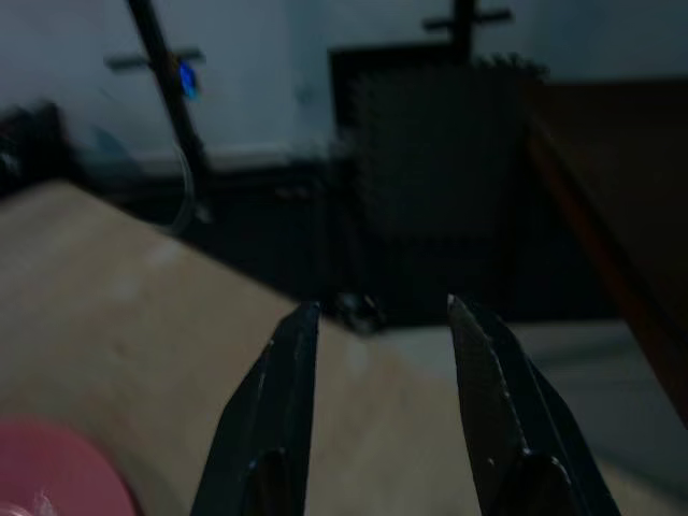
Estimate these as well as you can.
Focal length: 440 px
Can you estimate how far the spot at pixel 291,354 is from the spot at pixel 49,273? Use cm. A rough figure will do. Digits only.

36

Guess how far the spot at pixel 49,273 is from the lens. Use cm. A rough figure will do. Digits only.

36

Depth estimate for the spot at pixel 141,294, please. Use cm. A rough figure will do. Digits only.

34

